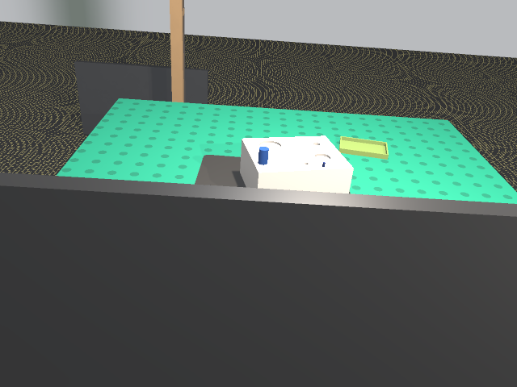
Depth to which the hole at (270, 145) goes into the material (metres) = 0.004
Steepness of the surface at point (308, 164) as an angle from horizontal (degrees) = 1
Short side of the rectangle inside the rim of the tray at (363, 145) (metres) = 0.071
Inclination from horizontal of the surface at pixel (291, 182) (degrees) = 90
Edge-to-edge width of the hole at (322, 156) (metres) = 0.032
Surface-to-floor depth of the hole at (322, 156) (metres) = 0.005
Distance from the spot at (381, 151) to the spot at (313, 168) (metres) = 0.344
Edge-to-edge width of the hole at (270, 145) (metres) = 0.045
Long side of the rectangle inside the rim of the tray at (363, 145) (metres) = 0.110
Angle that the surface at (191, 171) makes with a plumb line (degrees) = 90
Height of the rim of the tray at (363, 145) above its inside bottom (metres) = 0.009
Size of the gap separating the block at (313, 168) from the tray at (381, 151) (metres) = 0.106
